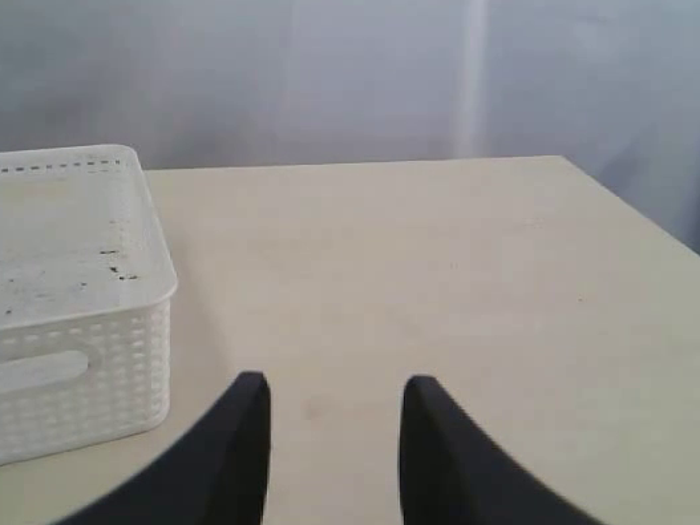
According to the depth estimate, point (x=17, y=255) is 19.6 inches from the camera.
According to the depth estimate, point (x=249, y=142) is 36.6 inches from the camera.
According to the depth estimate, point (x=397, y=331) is 18.3 inches from the camera.
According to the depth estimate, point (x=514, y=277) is 21.2 inches from the camera.
